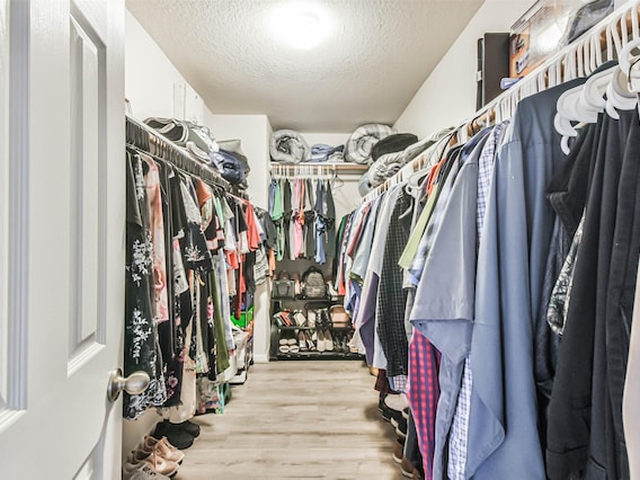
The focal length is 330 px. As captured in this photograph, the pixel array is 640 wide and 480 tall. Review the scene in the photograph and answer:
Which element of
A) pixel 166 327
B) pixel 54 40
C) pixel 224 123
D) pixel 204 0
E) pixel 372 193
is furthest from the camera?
pixel 224 123

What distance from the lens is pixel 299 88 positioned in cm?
268

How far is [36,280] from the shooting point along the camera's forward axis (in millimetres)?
413

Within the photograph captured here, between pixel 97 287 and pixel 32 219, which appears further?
pixel 97 287

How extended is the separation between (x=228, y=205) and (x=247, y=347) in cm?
138

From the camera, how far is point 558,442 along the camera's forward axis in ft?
1.72

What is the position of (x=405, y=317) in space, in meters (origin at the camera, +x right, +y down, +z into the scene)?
(0.28, 0.25, 1.09)

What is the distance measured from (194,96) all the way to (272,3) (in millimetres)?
1173

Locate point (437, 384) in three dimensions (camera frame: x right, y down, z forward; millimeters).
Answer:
(301, 371, 858)

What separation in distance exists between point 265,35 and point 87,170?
1.83 metres

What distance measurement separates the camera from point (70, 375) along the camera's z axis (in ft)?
1.65

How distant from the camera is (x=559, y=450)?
0.52 m

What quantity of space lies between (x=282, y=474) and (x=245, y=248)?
4.53 feet

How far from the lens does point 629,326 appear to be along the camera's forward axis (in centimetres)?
44

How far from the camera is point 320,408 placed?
2346 millimetres

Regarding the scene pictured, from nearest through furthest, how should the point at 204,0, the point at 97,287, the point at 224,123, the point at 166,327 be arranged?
1. the point at 97,287
2. the point at 166,327
3. the point at 204,0
4. the point at 224,123

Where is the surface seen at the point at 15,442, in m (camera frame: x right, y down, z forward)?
(-0.35, 0.23, 0.38)

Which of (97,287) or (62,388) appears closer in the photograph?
(62,388)

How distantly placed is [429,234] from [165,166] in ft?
3.32

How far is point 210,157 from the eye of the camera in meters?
1.99

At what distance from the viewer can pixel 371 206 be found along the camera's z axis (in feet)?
6.26

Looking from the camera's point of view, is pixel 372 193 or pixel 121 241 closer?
pixel 121 241

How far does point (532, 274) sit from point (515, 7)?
1.45 metres
